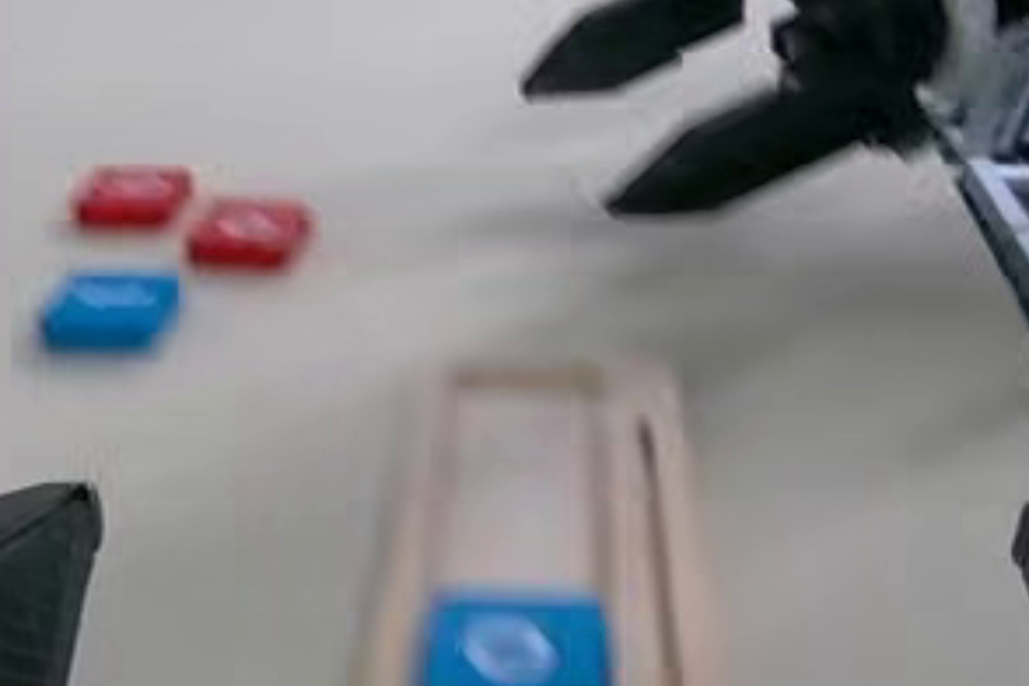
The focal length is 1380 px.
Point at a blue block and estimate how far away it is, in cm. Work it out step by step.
Location: (502, 652)
Opposite edges: (426, 650), (612, 662)
Span in pixels = sqrt((612 - 426)^2 + (662 - 650)^2) = 186 px
Real span: about 3.1 cm
Distance from the camera = focal length * real span / span in pixels = 1380 * 3.1 / 186 = 23.0 cm
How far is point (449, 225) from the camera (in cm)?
40.1
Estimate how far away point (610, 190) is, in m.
0.415
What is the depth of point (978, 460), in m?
0.300
